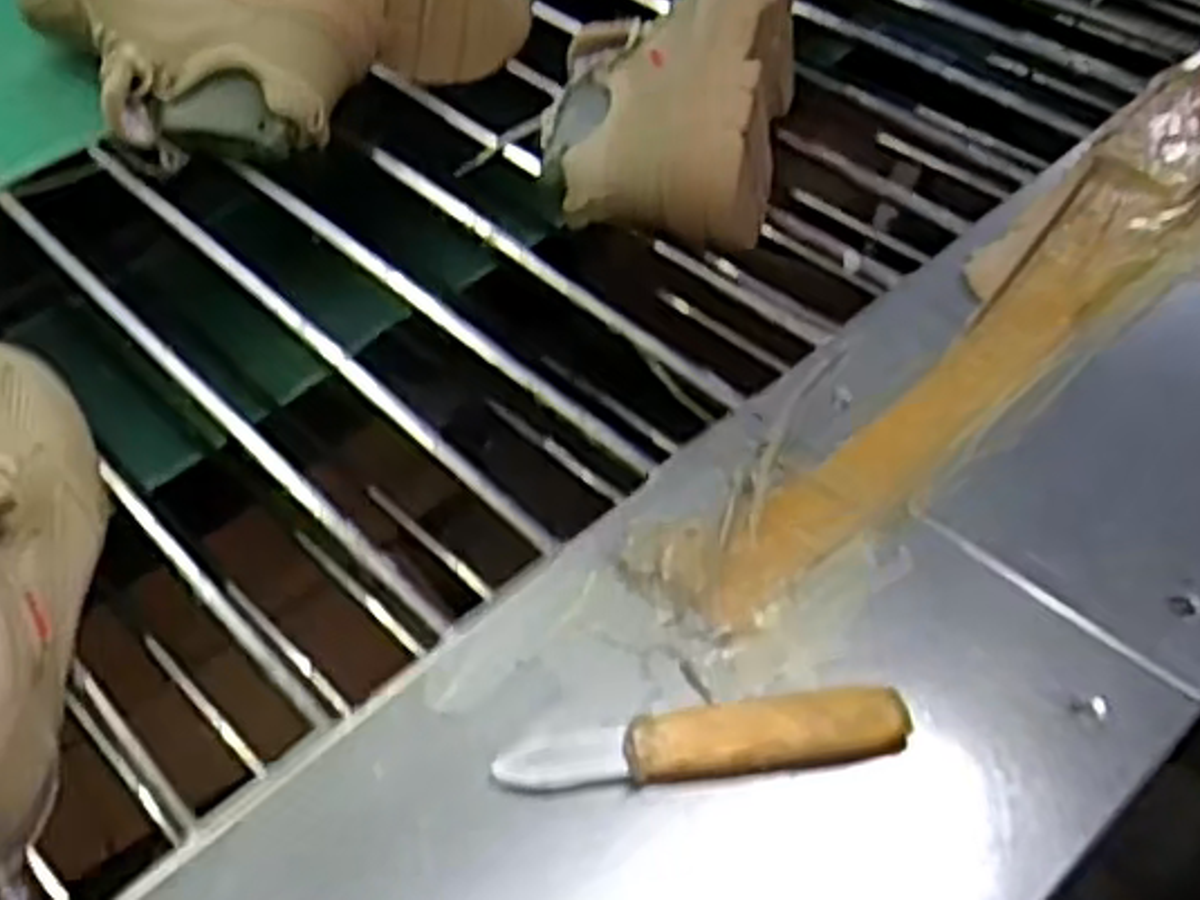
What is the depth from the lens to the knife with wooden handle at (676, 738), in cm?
51.1
